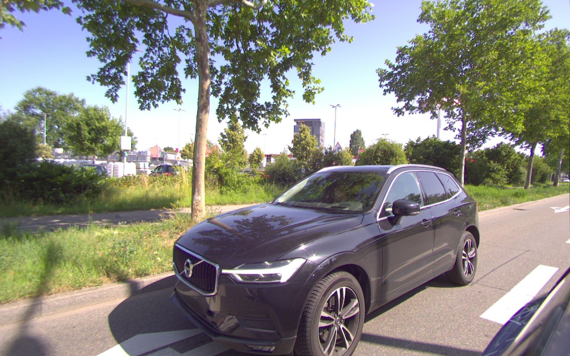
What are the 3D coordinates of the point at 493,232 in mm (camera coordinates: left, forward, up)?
(-5731, 7939, -1501)

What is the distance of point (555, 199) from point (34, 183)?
28.4 metres

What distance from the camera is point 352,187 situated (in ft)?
14.6

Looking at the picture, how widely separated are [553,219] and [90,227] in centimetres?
1459

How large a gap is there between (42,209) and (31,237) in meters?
4.79

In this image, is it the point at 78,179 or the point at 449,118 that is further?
the point at 449,118

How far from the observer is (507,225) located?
9088 mm

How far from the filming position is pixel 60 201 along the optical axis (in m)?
10.6

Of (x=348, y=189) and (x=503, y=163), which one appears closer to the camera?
(x=348, y=189)

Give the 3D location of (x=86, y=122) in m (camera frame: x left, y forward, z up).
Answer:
(18.82, 28.45, 4.81)

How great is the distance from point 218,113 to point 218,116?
0.13 m

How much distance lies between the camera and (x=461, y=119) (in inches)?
613

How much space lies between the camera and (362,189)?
436 centimetres

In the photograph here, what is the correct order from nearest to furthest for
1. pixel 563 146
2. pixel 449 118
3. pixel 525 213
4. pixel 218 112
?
pixel 218 112 → pixel 525 213 → pixel 449 118 → pixel 563 146

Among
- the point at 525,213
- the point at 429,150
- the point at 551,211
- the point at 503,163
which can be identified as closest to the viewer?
the point at 525,213

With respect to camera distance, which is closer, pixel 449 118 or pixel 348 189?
pixel 348 189

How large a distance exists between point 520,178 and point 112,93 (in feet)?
205

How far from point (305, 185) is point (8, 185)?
1147 cm

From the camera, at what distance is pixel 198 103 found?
19.5ft

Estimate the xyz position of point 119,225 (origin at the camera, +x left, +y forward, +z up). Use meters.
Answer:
(3.86, 7.05, -1.17)

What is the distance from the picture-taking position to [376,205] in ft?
12.9

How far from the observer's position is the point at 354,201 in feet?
14.2

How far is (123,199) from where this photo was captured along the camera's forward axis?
432 inches
